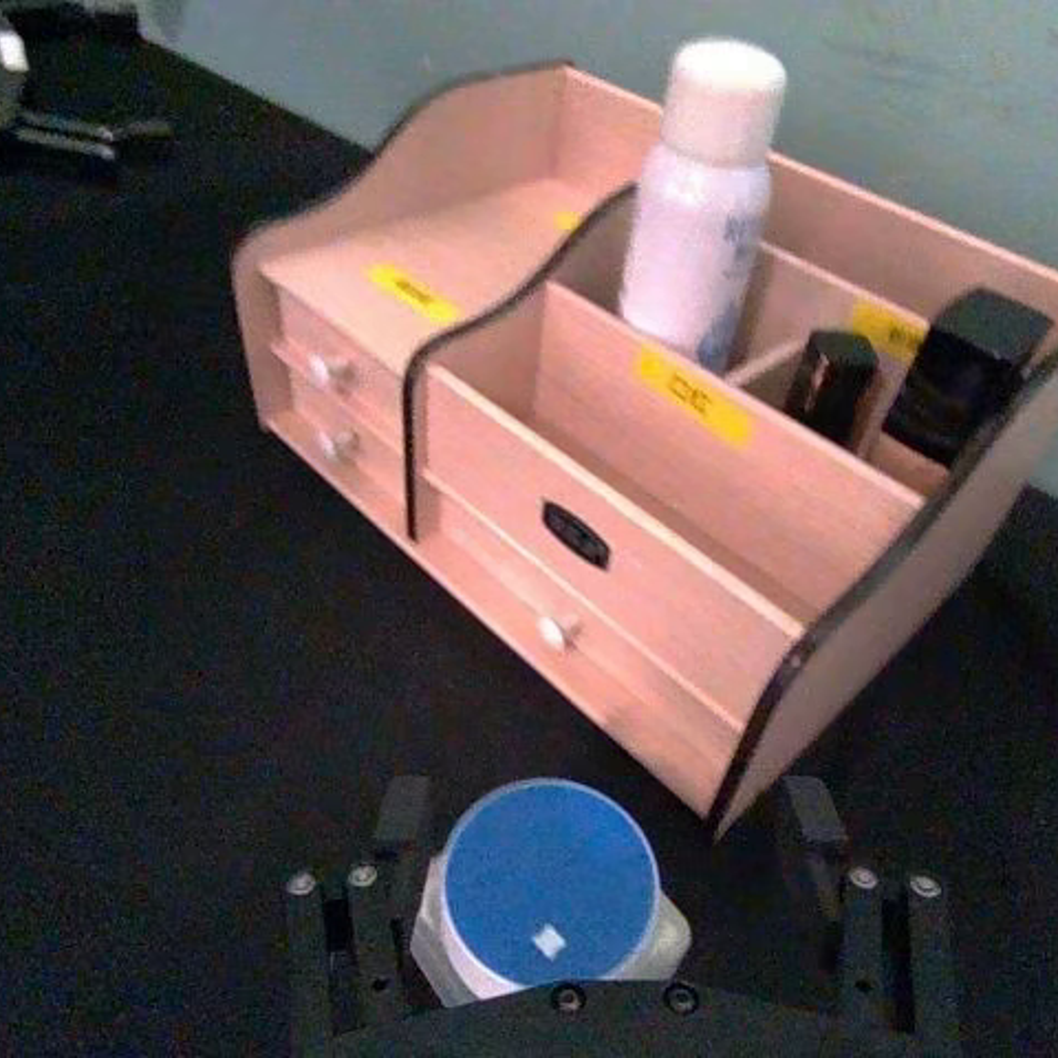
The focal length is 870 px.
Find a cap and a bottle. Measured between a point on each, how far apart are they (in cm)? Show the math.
Cap: at (726, 93), depth ≈ 25.3 cm
Bottle: at (706, 181), depth ≈ 26.9 cm
Difference in the image plane ≈ 2.0 cm
Depth difference = 26.9 - 25.3 = 1.6 cm
Straight-line distance = √(difference in the image plane² + depth difference²) = √(2.0² + 1.6²) = 2.6 cm
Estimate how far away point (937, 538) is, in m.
0.263
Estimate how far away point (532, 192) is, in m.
0.437
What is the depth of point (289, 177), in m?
0.614
